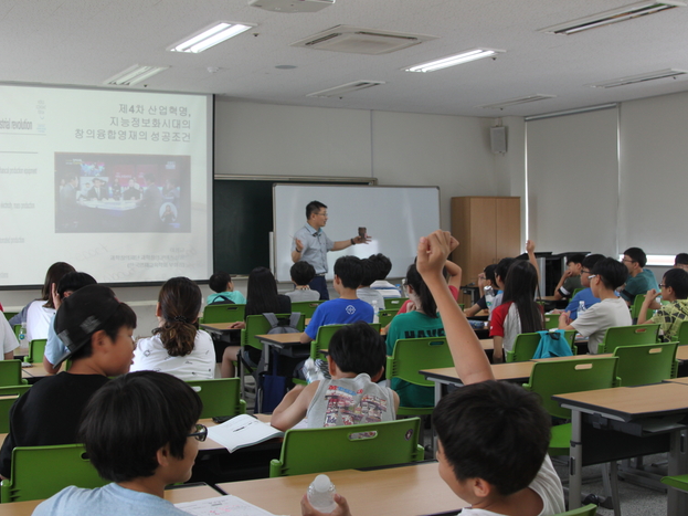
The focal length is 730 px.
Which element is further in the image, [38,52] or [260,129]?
[260,129]

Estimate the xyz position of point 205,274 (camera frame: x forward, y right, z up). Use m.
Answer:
(8.97, -1.69, -0.20)

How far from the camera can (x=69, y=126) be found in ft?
26.9

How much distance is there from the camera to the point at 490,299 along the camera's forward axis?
245 inches

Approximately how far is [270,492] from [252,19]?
473 cm

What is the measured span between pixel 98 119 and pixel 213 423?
21.3 ft

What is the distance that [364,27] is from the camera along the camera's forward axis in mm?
6147

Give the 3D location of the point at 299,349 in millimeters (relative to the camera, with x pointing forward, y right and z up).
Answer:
(4990, -301, -625)

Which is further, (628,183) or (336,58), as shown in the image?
(628,183)

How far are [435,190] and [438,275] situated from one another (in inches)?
364

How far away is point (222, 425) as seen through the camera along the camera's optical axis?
255cm

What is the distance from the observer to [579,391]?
340 centimetres

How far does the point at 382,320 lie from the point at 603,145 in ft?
19.8

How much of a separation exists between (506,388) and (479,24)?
17.2 ft

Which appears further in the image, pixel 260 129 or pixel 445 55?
pixel 260 129

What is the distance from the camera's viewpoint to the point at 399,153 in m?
10.8

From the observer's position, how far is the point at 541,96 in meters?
9.55

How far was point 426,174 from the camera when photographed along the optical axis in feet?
36.1

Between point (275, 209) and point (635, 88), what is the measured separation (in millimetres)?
4764

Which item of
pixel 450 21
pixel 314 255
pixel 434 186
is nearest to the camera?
pixel 450 21

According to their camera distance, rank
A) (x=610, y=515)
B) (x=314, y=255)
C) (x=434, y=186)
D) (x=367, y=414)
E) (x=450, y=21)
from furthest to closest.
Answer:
(x=434, y=186) → (x=314, y=255) → (x=450, y=21) → (x=610, y=515) → (x=367, y=414)

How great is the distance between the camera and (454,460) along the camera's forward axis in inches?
53.5

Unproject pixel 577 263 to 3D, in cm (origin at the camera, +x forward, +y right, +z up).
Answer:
(835, 267, -6)
